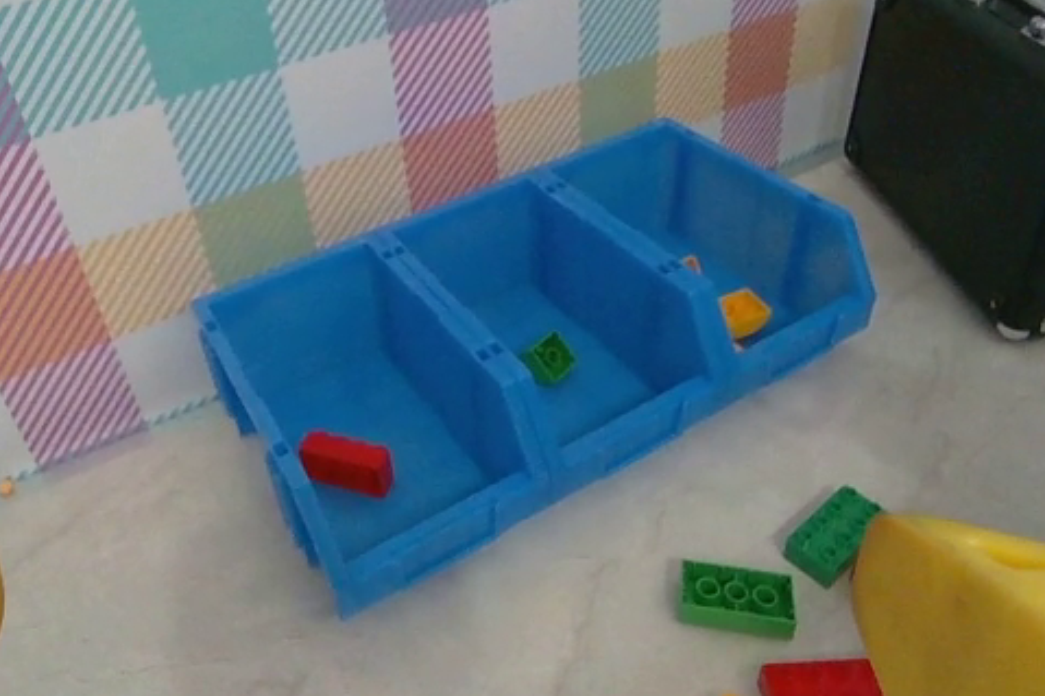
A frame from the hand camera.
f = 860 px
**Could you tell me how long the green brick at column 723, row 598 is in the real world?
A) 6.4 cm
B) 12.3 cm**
A

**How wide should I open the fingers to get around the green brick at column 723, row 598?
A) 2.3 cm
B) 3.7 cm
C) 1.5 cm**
B

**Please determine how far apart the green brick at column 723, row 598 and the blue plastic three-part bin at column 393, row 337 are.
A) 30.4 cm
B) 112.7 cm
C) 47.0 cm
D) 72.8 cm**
A

